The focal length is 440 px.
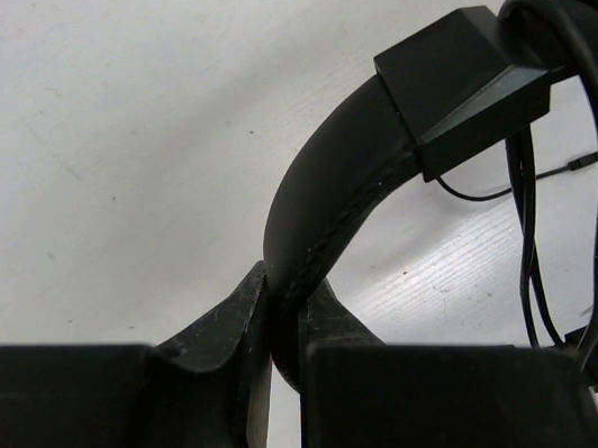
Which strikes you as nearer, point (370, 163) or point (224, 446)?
point (224, 446)

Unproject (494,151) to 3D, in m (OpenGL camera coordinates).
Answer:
(0.140, 0.053, -0.314)

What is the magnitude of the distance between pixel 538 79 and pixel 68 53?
0.33 metres

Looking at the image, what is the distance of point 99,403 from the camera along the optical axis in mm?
32

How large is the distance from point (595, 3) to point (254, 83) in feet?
0.84

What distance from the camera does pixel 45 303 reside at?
332 millimetres

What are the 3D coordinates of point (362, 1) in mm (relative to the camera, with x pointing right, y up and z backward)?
(45, 157, -309)

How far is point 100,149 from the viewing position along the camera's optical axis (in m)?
0.32

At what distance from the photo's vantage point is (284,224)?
107mm

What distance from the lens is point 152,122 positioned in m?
0.32

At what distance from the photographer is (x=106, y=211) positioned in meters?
0.33

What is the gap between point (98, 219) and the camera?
12.85 inches

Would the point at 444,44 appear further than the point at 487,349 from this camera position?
Yes

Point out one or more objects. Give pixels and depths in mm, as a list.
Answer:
- slider block [461,85]: 84 mm
- curved headband [326,209]: 94 mm

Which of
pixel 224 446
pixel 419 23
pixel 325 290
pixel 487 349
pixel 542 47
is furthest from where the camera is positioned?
pixel 419 23

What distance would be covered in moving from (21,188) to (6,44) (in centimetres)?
10.4

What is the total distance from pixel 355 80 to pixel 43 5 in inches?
9.05

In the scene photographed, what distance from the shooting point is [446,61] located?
8.9cm
